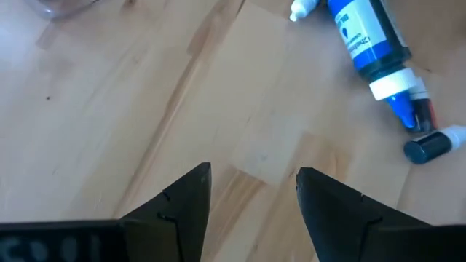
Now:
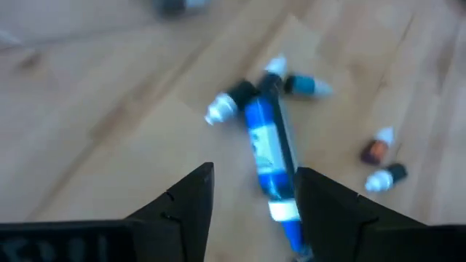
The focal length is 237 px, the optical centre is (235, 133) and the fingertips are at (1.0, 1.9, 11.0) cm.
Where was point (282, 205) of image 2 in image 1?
[386, 79]
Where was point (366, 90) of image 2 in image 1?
out of view
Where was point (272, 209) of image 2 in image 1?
[373, 89]
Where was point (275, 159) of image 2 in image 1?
[371, 31]
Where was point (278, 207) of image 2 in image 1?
[380, 82]
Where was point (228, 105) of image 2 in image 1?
out of view
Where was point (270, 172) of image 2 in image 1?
[368, 47]
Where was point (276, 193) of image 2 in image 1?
[377, 69]
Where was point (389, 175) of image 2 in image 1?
out of view
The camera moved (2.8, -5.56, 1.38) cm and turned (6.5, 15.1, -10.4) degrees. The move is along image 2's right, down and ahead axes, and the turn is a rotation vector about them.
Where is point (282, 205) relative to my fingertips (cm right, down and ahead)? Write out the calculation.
Match in image 1: (386, 79)
Lens distortion: small
Without the rotation = (386, 79) rotated by (-6.5, -15.1, 10.4) degrees = (312, 130)
Disparity in y = 130 - 205 = -75 px
Pixels from centre = 130 - 133 = -3 px
Depth = (focal length * move down - pixels from centre * move ahead) / disparity = (237 * (-5.56) - (-3) * 1.38) / (-75) = (-1317.72 - (-4.14)) / (-75) = -1313.58 / (-75) = 17.5 cm
Right of the camera = (x - centre x) * depth / focal length = (282 - 235) * 17.5 / 237 = 3.5 cm
Down from the camera = (y - centre y) * depth / focal length = (205 - 133) * 17.5 / 237 = 5.3 cm
From the fingertips = (right, down, depth) - fingertips = (3.5, 5.3, 17.5) - (1.0, 1.9, 11.0) = (2.5, 3.4, 6.5) cm
Is that point where the fingertips would close? no
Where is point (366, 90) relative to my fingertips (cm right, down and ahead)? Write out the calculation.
Match in image 1: out of view, so can't triangulate
Estimated depth: about 26.4 cm
Right of the camera: about 14.8 cm
Down from the camera: about -4.8 cm
From the fingertips = (right, down, depth) - fingertips = (14.8, -4.8, 26.4) - (1.0, 1.9, 11.0) = (13.8, -6.7, 15.4) cm
Is that point where the fingertips would close? no
